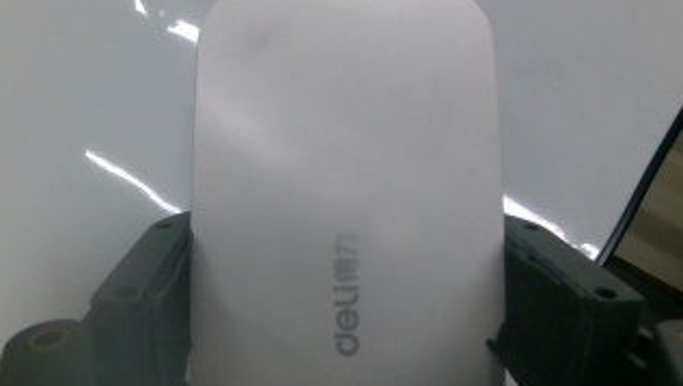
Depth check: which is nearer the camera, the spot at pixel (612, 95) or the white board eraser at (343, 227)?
The white board eraser at (343, 227).
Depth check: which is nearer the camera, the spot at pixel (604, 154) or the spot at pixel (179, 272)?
The spot at pixel (179, 272).
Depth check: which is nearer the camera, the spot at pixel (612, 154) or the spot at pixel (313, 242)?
The spot at pixel (313, 242).
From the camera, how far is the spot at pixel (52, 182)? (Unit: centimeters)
About 15.4 centimetres.
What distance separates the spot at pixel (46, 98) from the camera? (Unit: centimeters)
About 15.9 centimetres.
